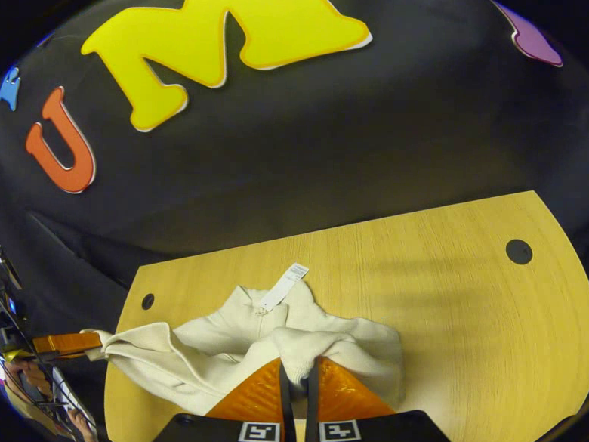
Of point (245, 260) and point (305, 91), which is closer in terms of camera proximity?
point (305, 91)

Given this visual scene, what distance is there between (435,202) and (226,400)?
1.594 feet

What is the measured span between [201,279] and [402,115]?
0.550m

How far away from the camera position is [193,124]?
1.011 ft

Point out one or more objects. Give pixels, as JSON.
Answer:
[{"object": "sweatshirt", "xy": [350, 342]}]

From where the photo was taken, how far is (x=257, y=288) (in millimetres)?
452

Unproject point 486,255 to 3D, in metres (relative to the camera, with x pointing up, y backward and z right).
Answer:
(-0.057, -0.318, 0.332)

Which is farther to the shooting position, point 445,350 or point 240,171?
point 240,171

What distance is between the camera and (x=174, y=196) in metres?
0.434

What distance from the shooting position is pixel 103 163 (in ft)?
1.163

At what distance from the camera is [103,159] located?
1.136 ft

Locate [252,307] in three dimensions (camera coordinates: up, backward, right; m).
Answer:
(-0.173, -0.403, -0.076)

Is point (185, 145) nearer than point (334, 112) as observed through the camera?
No

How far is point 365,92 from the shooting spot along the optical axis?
26.0 centimetres

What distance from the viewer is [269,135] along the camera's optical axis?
32.7cm

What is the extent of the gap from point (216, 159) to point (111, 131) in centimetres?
21.0

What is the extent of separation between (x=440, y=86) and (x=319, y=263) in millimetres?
395

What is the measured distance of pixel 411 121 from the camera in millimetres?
286
